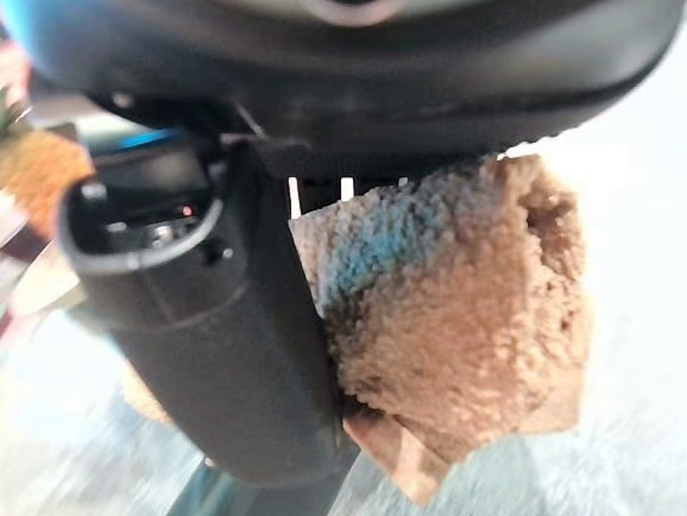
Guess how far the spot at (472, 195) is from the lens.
Roughly 0.06 m
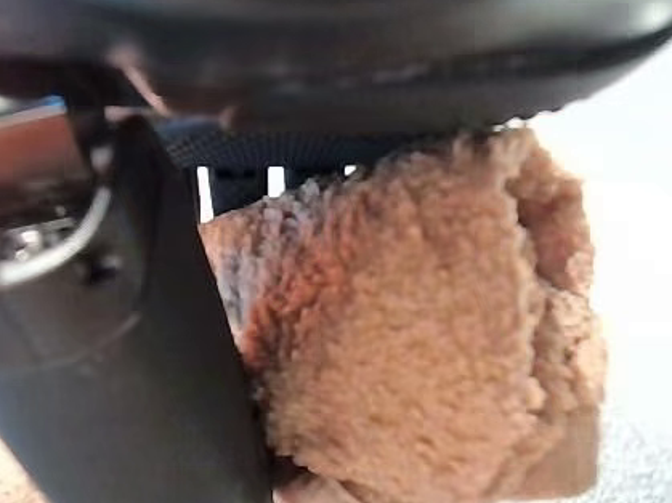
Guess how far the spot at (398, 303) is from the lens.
Roughly 0.07 m
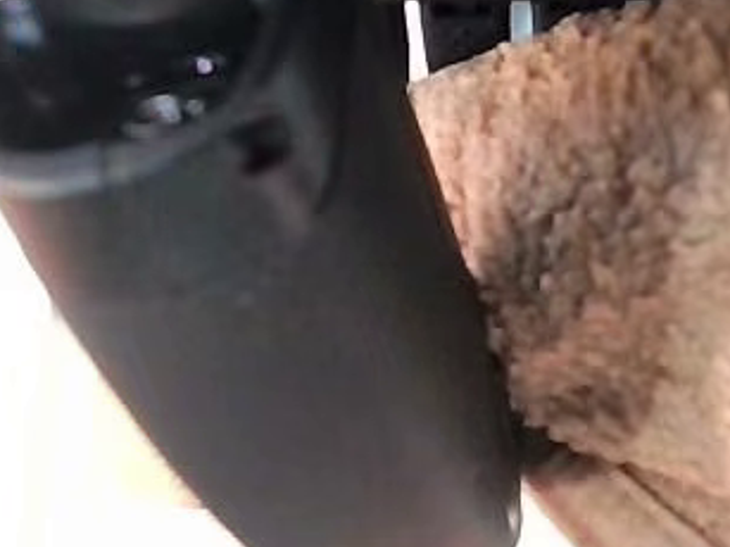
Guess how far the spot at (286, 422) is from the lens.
Roughly 0.06 m
